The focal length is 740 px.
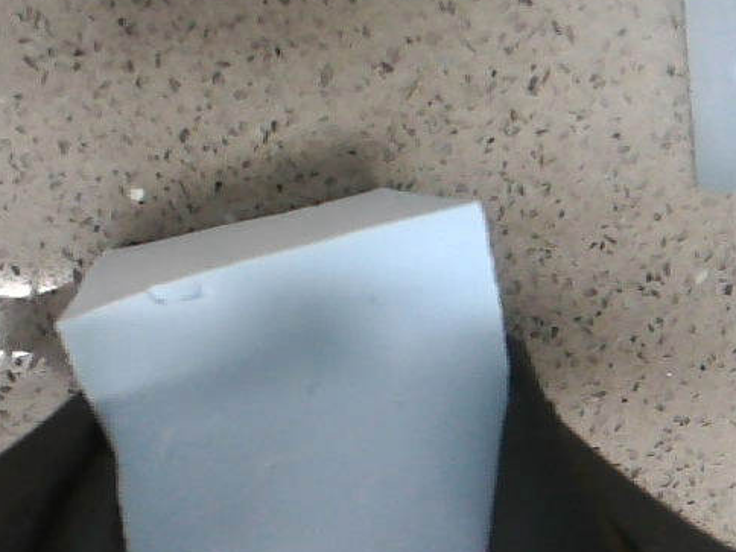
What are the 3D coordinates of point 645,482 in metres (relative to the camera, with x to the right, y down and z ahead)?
(0.067, 0.050, 0.187)

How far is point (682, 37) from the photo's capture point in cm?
17.1

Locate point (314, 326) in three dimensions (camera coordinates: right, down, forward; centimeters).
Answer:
(-0.8, 0.7, 10.4)

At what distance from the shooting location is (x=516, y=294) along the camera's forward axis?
0.173 m

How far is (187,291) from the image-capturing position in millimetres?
100

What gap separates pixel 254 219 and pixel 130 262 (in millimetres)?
34

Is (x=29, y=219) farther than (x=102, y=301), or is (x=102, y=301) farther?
(x=29, y=219)

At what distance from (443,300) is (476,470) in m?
0.027

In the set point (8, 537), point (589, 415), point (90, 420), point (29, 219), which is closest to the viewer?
point (8, 537)

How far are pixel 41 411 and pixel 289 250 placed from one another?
85mm

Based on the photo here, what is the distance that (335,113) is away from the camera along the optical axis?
15.8cm

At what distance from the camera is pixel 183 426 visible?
10.3 cm

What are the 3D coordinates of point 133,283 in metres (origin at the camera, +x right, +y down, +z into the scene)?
(-0.034, 0.001, 0.107)

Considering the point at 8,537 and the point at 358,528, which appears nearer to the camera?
the point at 8,537

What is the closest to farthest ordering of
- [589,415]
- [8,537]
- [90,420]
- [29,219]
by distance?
[8,537] → [90,420] → [29,219] → [589,415]

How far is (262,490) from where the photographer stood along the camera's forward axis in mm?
107

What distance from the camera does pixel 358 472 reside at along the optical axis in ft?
0.358

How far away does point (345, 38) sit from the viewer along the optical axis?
15.6 cm

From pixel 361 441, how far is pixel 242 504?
1.9 centimetres

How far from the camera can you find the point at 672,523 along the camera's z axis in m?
0.082

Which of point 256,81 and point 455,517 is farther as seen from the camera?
point 256,81

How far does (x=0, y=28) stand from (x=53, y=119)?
0.77 inches

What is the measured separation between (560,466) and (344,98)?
93 millimetres
